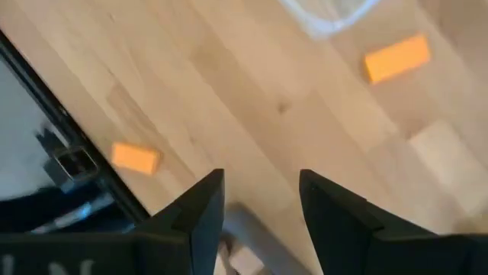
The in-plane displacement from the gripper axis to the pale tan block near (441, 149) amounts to 21.3 cm to the right and 5.5 cm down.
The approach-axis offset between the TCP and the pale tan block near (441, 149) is 15.5 cm.
